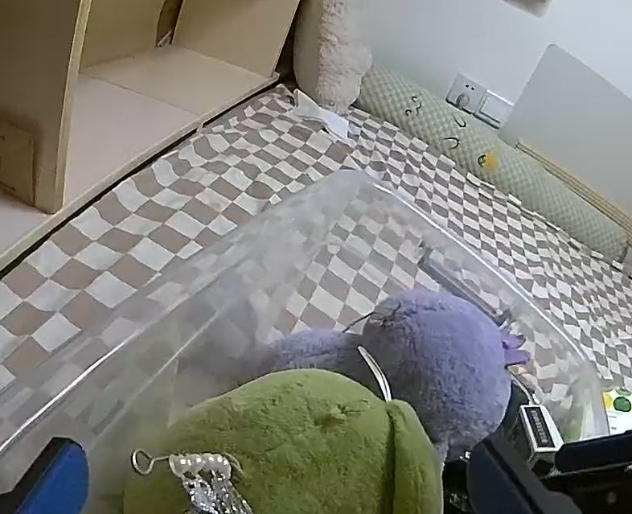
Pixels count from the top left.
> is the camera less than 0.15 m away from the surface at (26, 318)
No
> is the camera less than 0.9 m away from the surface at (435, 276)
Yes
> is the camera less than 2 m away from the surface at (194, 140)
Yes
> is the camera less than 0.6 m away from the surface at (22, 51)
Yes
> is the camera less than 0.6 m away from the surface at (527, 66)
No
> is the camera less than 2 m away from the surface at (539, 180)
Yes
